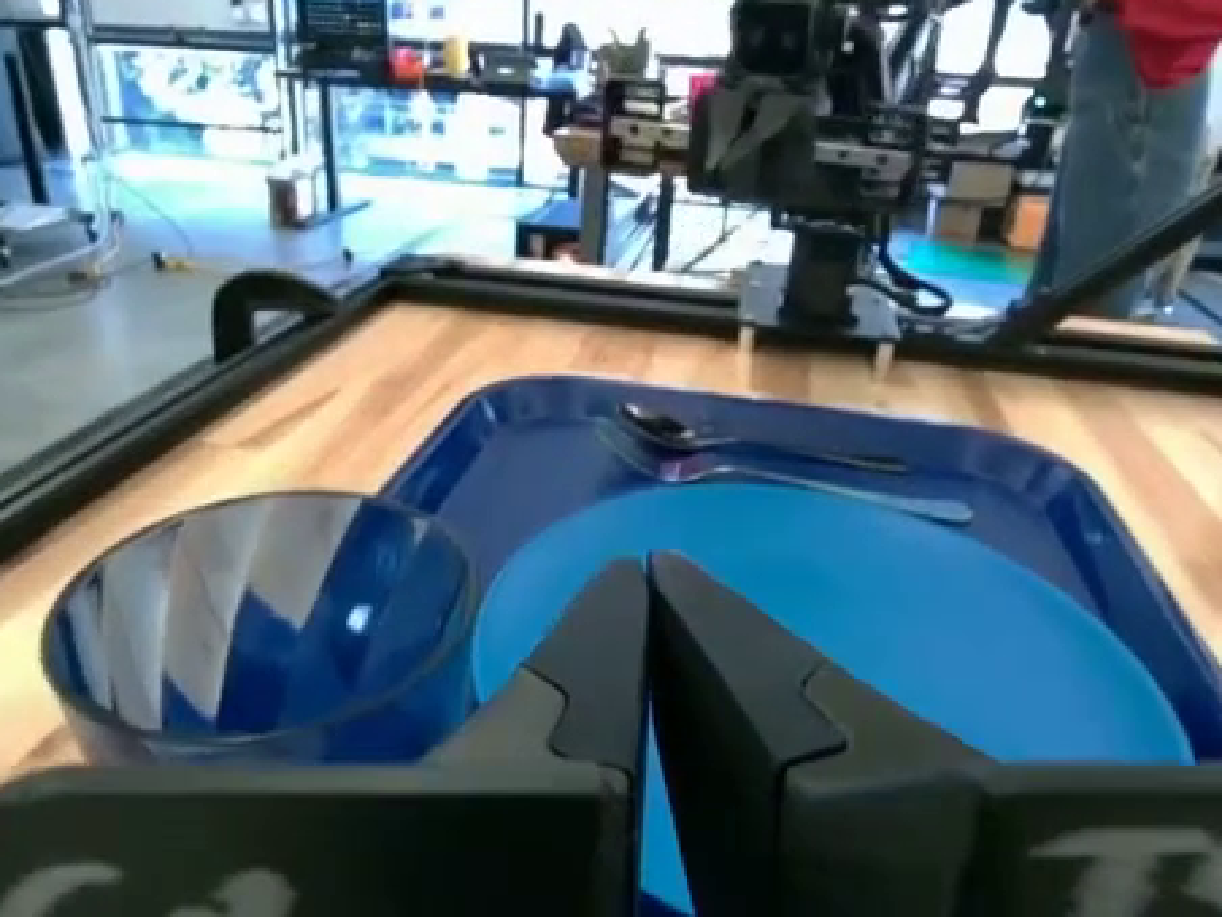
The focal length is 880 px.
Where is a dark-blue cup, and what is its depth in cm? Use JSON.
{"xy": [255, 642], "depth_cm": 23.7}
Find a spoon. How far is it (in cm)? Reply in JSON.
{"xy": [650, 426], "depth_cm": 55.0}
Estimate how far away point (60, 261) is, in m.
3.625
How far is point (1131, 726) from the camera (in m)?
0.296
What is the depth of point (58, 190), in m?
4.360
